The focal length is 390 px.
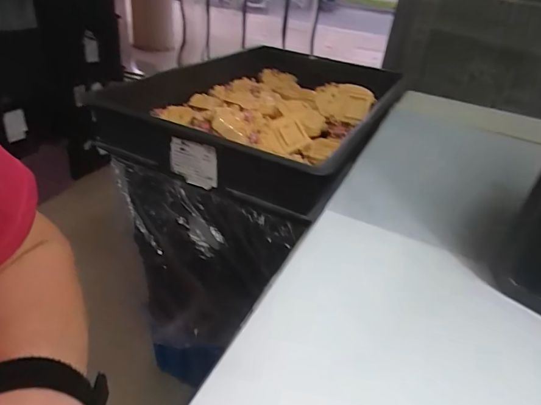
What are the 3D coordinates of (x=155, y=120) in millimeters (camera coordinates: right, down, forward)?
(-160, -114, 535)

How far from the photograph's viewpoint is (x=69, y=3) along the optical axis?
4.756ft

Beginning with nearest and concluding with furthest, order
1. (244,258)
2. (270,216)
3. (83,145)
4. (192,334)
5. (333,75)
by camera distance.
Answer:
1. (270,216)
2. (244,258)
3. (192,334)
4. (333,75)
5. (83,145)

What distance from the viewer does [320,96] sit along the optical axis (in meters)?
0.69

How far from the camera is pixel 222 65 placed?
84.6 centimetres

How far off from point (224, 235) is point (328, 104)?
307 millimetres

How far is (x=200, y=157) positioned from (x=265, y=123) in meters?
0.17

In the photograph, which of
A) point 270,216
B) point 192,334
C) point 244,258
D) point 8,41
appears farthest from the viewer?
point 8,41

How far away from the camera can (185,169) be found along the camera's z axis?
0.56 m

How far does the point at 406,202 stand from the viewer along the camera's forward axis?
0.68 m

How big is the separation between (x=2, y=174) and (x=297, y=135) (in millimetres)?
439

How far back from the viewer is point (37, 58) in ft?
4.94

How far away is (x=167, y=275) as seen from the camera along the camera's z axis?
68.0 centimetres

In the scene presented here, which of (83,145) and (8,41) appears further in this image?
(83,145)

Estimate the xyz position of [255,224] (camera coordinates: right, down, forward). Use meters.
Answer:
(-0.020, 0.030, 0.528)

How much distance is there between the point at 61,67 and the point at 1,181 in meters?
1.52

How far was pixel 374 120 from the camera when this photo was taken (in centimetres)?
61.1

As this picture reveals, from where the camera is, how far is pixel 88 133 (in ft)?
5.54

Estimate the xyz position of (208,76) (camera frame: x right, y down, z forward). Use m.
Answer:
(-0.132, -0.268, 0.821)

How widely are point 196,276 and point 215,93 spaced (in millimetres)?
386

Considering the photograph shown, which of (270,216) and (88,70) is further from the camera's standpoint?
(88,70)

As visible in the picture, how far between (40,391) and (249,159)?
0.45 meters

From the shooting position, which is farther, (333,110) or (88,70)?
(88,70)
